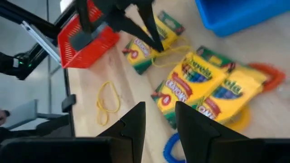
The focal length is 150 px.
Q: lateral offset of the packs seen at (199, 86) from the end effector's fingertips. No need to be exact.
6 centimetres right

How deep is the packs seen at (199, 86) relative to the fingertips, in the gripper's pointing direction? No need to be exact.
Approx. 8 centimetres

